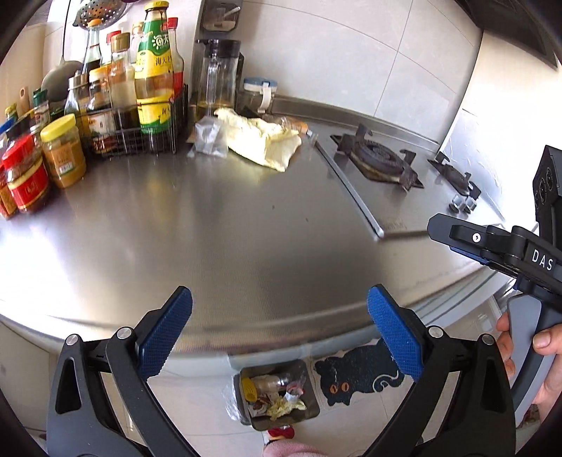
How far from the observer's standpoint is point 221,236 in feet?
0.754

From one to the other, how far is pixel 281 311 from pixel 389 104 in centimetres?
79.4

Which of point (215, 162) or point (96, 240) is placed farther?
point (215, 162)

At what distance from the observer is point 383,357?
889 mm

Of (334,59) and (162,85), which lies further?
(334,59)

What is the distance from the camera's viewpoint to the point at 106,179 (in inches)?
9.90

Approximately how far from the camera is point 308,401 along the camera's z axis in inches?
18.60

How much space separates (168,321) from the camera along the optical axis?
0.254 ft

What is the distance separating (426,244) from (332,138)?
0.324 metres

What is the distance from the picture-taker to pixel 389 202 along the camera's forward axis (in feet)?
1.096

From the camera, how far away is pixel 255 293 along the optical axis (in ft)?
0.631

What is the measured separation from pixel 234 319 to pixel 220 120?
30.6 cm

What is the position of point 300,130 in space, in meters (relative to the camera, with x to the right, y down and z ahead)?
(0.039, -0.195, 0.410)

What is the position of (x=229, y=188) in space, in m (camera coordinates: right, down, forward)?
(-0.070, -0.051, 0.287)

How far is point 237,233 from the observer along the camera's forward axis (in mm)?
237

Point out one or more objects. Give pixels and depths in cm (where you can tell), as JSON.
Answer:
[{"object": "gas hob", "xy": [381, 158], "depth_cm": 41.2}, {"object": "clear plastic bottle", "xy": [294, 125]}, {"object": "black cat mat", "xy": [358, 376], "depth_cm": 80.8}, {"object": "yellow cloth", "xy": [261, 140], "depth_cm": 32.0}, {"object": "trash bin", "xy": [307, 414]}, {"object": "crumpled clear plastic bag", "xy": [211, 138]}]

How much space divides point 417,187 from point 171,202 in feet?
1.585

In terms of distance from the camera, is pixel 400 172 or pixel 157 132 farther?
pixel 400 172
